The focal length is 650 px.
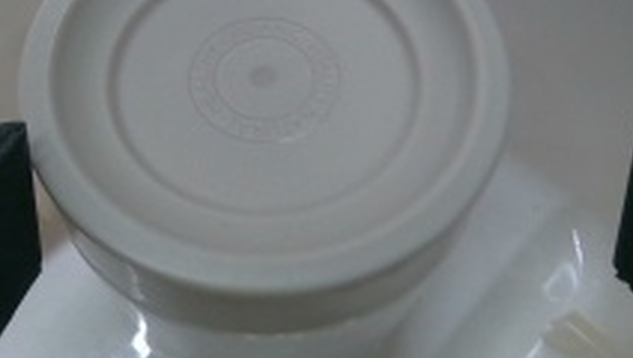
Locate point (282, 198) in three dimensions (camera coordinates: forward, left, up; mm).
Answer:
(97, 5, -3)

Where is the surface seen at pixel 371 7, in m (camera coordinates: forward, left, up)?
(0.114, -0.010, 0.031)

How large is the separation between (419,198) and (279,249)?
21 millimetres

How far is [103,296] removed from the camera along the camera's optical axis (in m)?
0.173

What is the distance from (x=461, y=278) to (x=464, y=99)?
0.088 m

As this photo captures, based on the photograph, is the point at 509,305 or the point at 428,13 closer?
the point at 428,13

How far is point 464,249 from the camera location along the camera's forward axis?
0.185 meters

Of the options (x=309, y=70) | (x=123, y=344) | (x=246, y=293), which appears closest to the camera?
(x=246, y=293)

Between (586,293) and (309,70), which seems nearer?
(309,70)

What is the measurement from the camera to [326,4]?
11.4cm

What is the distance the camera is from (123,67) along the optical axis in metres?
0.106

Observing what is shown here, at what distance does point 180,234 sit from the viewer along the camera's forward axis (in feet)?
0.303

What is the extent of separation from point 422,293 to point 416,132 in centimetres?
8.6

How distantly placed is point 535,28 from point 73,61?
0.354 feet

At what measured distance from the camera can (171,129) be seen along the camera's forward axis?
0.334 ft

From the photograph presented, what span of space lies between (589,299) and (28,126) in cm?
15.0

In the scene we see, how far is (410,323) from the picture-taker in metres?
0.175

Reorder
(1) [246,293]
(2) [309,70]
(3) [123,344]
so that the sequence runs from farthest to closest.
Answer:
(3) [123,344]
(2) [309,70]
(1) [246,293]

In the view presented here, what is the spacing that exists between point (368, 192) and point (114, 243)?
0.037 meters

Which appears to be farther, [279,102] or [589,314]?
[589,314]

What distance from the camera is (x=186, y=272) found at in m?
0.088

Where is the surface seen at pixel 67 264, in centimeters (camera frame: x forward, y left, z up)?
(17.5, 6.8, -2.3)

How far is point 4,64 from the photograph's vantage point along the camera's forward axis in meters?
0.137
